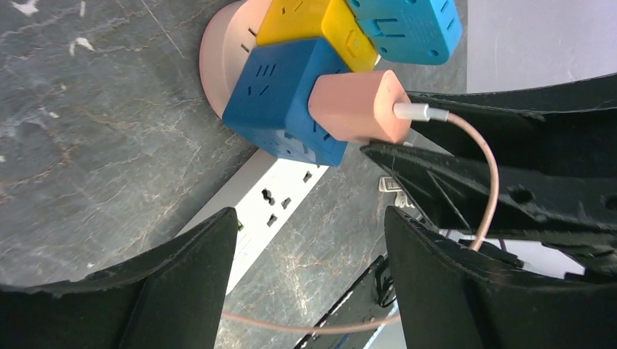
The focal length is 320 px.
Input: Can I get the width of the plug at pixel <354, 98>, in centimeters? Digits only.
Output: 4.7
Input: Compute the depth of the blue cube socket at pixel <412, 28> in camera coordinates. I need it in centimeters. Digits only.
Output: 17.8
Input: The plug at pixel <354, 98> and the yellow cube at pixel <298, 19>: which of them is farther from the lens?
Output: yellow cube
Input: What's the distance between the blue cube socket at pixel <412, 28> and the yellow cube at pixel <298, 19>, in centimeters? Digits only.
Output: 6.9
